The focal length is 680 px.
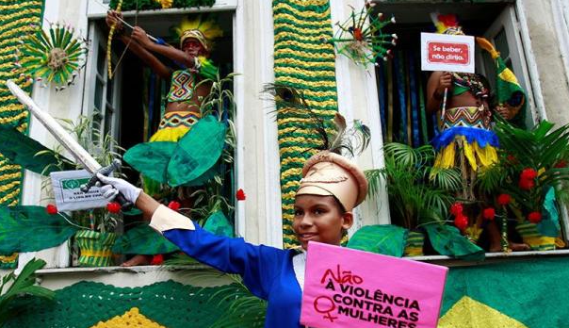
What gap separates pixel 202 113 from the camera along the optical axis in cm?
470

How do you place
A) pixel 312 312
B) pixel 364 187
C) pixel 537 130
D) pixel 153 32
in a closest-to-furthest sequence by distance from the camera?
pixel 312 312, pixel 364 187, pixel 537 130, pixel 153 32

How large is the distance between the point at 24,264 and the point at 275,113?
6.19ft

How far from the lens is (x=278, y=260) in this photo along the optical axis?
10.5 feet

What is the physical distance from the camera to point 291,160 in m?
4.43

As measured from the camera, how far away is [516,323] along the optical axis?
3996 mm

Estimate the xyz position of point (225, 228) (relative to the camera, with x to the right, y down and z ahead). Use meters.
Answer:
(-0.36, 0.40, 4.15)

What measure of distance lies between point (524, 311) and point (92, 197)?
2.69 metres

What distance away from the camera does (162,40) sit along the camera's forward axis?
5.15m

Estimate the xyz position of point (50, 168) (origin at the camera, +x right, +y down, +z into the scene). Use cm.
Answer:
(-151, 3, 436)

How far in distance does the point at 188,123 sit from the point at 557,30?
2.79 m

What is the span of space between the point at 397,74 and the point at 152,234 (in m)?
2.69

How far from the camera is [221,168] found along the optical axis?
178 inches

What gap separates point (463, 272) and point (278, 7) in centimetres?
224

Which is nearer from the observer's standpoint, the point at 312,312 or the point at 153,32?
the point at 312,312

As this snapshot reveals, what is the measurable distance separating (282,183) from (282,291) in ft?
4.73

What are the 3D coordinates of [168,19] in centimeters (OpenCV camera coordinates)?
(-91, -113, 529)

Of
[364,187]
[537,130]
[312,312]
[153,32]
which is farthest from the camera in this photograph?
[153,32]

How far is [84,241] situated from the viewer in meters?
4.19

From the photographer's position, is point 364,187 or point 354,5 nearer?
point 364,187

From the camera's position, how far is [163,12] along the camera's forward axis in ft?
16.6

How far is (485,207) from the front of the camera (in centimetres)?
454
